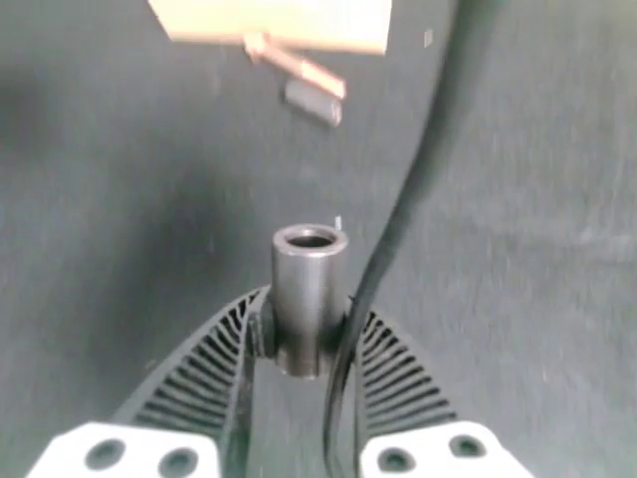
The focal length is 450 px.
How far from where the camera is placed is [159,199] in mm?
271

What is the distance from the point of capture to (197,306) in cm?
25.0

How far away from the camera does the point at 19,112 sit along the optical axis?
0.30 metres

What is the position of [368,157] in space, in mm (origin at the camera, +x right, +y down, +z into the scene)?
(23, -48, 267)

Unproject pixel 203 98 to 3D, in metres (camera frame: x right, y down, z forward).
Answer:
(-0.082, -0.091, 0.291)

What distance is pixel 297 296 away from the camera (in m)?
0.11

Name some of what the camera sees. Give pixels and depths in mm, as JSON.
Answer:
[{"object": "black sleeve", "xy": [309, 275], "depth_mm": 105}]

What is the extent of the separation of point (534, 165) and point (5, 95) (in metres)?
0.34

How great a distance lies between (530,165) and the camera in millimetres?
259

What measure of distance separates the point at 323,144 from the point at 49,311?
0.18 meters

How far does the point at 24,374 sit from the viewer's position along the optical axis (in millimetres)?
243

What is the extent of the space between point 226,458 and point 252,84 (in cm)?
25.5

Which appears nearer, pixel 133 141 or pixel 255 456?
pixel 255 456

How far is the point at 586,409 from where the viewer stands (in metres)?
0.22

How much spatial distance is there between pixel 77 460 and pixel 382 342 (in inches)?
2.49

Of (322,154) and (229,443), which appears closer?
(229,443)

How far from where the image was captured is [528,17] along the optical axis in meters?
0.28

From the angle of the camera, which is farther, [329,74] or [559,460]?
[329,74]
